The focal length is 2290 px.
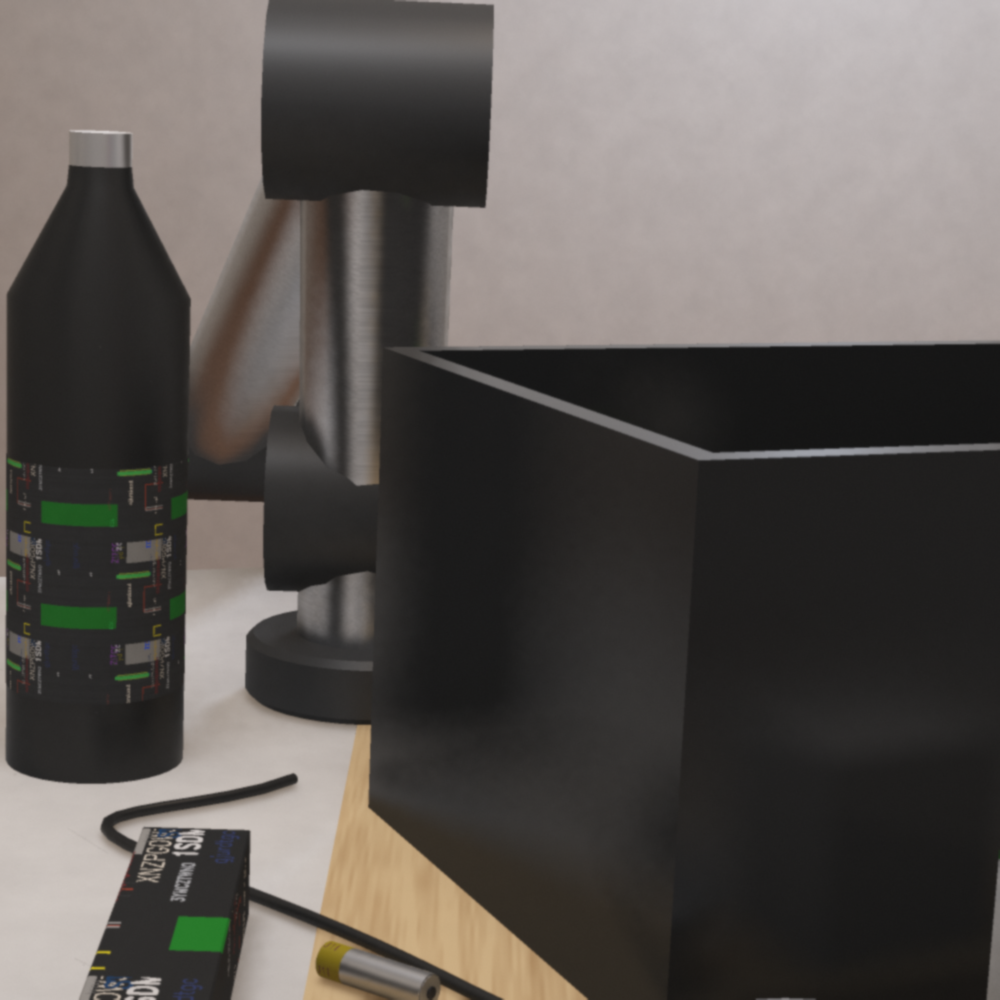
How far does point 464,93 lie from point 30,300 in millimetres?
229

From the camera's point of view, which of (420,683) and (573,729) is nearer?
(573,729)

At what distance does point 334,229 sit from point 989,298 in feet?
11.22

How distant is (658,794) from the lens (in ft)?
2.68

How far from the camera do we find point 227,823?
3.485 ft

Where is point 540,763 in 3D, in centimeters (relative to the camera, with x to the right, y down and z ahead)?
(1.6, 10.4, 90.7)

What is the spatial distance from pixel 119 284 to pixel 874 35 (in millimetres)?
3474

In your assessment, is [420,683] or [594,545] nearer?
[594,545]

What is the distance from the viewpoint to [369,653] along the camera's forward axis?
1233 mm

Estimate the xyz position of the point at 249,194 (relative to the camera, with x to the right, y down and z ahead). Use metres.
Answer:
(-0.497, -0.606, 4.548)

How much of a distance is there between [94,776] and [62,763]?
0.02 metres

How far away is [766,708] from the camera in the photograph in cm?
80.9

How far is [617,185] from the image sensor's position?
445.2 cm

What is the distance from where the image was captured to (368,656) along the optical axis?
122.7 cm

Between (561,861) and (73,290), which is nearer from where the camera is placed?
(561,861)

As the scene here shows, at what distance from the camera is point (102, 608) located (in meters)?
1.09

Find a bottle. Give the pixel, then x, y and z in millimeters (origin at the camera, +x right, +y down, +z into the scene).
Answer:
(96,485), at (-191, -7, 1083)

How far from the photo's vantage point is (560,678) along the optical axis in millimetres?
887
